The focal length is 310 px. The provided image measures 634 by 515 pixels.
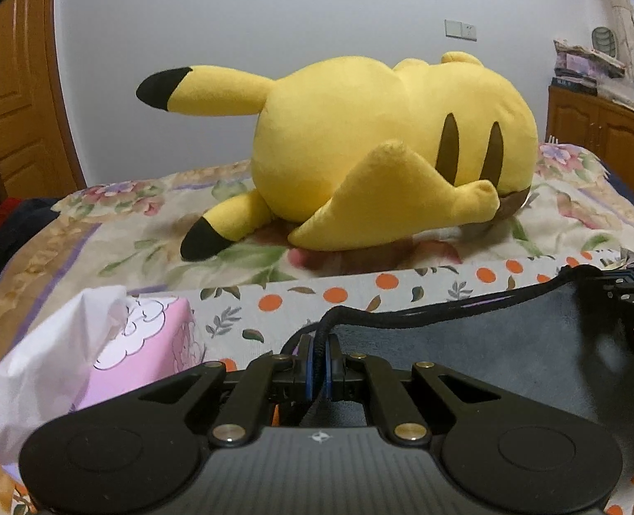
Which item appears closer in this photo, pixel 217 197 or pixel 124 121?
pixel 217 197

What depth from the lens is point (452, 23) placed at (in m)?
1.012

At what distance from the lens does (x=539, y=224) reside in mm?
372

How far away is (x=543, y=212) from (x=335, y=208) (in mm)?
375

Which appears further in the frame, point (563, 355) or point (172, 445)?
point (563, 355)

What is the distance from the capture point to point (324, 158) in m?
0.286

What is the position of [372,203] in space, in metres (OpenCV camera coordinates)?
(0.047, -0.046, 0.257)

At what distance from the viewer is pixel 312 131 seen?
11.20 inches

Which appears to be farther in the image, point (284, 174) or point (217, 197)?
point (217, 197)

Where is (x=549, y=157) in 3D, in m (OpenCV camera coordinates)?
(0.597, -0.268, 0.596)

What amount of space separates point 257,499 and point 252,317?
0.700 feet

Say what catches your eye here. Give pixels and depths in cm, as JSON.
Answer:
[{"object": "big yellow plush toy", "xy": [381, 150], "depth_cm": 22.4}, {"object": "floral bedspread", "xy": [125, 233], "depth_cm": 43.5}, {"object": "pink tissue box", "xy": [146, 348], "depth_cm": 14.9}, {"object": "grey towel", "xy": [492, 357], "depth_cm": 17.9}]

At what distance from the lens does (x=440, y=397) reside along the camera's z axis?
0.229 ft

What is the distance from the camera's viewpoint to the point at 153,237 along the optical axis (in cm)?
42.8

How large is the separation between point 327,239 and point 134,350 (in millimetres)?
207

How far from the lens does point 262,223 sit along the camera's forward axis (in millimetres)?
401

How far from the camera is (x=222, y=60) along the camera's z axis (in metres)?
1.092

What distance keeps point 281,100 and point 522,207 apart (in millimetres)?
392
